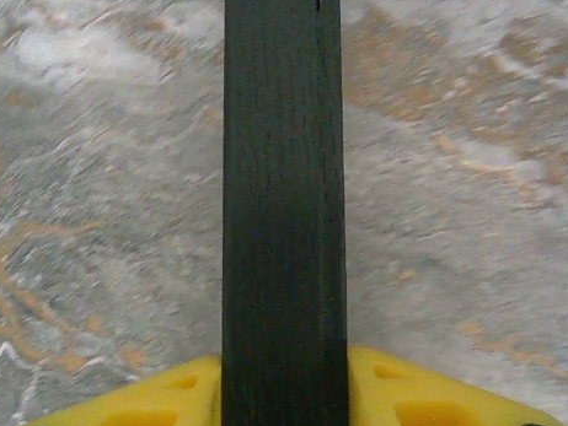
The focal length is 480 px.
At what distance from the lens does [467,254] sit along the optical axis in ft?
0.39

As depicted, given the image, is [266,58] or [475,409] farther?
[266,58]

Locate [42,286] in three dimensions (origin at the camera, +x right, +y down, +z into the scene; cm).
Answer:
(-6.0, 1.8, 11.8)

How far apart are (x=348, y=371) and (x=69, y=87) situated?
0.319ft

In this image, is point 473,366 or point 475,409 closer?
point 475,409

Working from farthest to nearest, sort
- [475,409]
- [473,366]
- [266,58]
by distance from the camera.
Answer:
1. [473,366]
2. [266,58]
3. [475,409]

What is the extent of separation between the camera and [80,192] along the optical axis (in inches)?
4.73

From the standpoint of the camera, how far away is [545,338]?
0.12 metres

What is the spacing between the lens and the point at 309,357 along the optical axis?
8.4 cm

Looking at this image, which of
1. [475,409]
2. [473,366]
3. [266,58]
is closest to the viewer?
[475,409]

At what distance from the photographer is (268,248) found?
0.09 m

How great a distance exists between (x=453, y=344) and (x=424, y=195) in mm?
37

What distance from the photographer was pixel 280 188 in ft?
0.29

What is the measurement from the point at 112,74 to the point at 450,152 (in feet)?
0.29

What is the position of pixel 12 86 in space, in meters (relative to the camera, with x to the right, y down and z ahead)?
(-0.071, -0.033, 0.122)

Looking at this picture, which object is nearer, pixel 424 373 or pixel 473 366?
pixel 424 373

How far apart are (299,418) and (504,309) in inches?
2.49

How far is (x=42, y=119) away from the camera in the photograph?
12.2cm

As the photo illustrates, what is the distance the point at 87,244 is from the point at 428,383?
0.09 m

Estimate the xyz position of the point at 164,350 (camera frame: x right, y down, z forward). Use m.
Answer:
(-0.029, 0.033, 0.117)

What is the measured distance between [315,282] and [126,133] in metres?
0.07

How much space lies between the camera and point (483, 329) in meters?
0.12

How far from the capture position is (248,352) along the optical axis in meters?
0.09
